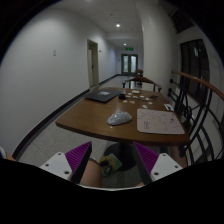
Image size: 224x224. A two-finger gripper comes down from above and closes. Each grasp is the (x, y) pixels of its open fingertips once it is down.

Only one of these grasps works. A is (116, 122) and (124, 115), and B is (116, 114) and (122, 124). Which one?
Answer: B

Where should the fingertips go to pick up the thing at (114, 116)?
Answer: [[108, 117], [121, 124]]

